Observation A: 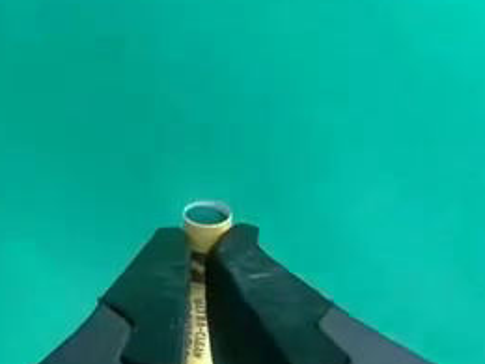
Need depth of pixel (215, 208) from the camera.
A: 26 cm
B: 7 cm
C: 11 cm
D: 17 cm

C

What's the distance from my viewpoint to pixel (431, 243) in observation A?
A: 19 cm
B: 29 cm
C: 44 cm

A

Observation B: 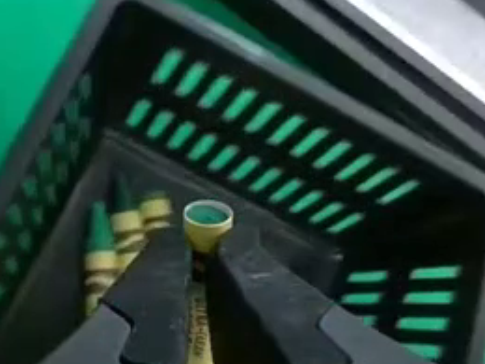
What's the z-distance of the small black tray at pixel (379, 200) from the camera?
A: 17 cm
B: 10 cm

A

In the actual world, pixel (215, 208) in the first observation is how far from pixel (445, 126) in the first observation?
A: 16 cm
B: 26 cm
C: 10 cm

C

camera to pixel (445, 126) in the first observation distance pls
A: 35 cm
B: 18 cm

B

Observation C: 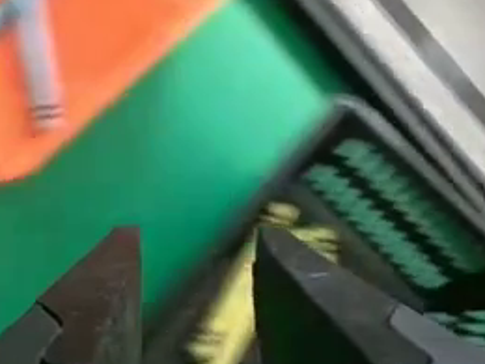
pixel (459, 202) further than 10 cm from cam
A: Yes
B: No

A

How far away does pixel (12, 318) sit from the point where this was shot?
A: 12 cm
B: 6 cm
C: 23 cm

C

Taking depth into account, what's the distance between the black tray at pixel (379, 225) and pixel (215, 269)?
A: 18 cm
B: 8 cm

B

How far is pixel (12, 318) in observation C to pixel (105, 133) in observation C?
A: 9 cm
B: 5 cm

A

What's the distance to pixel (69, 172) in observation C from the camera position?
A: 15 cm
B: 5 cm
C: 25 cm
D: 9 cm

C

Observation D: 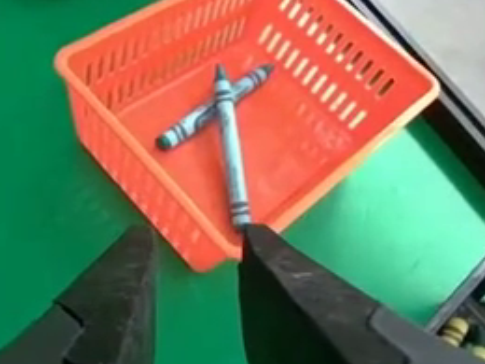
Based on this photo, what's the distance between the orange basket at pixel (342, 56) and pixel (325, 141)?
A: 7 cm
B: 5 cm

B

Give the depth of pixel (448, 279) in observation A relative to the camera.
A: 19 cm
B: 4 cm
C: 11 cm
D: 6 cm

A

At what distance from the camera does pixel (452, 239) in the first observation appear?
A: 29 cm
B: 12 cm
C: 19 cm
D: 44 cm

C

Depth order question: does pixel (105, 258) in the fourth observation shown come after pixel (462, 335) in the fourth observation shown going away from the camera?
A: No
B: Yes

A

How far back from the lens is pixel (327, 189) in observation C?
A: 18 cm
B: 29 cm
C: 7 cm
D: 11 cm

B

